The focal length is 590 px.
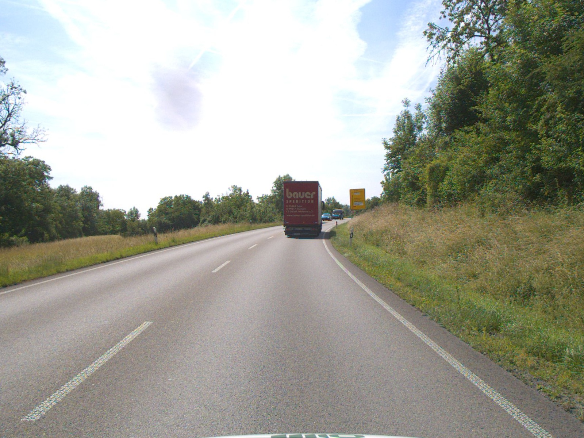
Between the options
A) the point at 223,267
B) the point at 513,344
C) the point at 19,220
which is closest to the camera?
the point at 513,344

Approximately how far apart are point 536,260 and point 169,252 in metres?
17.3

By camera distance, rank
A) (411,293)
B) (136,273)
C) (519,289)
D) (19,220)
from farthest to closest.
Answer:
(19,220) → (136,273) → (411,293) → (519,289)

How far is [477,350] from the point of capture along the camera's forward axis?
6.97 m

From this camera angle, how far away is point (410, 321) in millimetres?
8871

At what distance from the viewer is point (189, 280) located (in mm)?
14115

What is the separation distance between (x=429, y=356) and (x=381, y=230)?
25564 millimetres

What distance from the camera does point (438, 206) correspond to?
27275 millimetres

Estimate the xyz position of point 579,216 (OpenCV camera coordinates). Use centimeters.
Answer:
(653, -6, 1347)

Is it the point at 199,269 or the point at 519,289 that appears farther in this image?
the point at 199,269

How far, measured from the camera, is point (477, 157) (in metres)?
22.4

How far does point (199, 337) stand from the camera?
749cm

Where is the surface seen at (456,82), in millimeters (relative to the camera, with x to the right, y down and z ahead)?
(8561, -6746, 30674)

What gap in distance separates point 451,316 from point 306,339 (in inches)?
109

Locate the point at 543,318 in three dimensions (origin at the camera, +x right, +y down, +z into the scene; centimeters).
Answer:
(370, 139, 872)

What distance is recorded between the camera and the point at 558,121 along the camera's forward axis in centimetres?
1641

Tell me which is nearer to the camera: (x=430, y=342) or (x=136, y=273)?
(x=430, y=342)

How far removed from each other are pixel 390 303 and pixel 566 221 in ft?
19.8

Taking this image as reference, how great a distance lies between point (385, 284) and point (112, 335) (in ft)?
25.3

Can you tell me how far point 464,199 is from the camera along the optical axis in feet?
79.8

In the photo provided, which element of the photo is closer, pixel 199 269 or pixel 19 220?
pixel 199 269

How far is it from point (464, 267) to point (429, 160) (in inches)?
777

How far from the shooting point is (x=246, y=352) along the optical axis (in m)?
6.86
